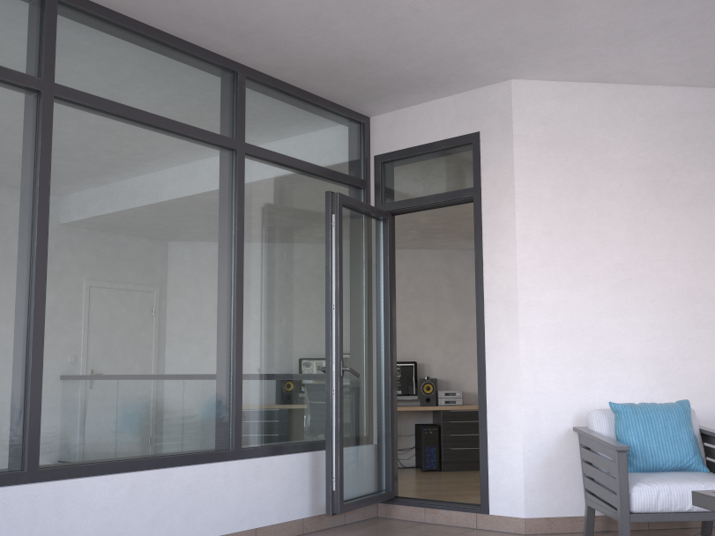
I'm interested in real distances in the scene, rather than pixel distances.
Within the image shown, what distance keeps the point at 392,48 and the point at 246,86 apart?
0.96 m

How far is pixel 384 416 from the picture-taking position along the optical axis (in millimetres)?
5407

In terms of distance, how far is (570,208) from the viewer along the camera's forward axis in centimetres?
503

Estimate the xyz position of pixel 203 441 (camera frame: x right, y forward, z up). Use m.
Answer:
(-0.87, 4.41, -0.97)

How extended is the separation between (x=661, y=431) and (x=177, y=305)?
2831 millimetres

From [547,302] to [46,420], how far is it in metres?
2.97

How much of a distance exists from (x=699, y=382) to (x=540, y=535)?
1437 millimetres

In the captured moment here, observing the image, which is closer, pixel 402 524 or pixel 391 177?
pixel 402 524

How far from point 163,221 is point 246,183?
2.25 ft

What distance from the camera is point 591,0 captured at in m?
4.06

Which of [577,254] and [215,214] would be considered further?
[577,254]

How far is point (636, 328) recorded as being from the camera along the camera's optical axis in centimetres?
495

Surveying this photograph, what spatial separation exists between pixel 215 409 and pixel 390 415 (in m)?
1.38

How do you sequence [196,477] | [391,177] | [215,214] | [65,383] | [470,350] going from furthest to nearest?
[470,350], [391,177], [215,214], [196,477], [65,383]

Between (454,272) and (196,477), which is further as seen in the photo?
(454,272)

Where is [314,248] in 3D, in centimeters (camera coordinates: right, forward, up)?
(-29, 529, 13)

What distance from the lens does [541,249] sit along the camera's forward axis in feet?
16.3

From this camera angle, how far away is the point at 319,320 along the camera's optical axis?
526cm

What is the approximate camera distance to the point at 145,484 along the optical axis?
13.2ft

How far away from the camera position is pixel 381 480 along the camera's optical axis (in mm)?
5298

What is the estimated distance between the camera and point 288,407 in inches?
195

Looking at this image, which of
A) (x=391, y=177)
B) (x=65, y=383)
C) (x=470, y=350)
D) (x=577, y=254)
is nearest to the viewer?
(x=65, y=383)

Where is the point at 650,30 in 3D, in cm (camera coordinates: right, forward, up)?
(166, 439, 134)
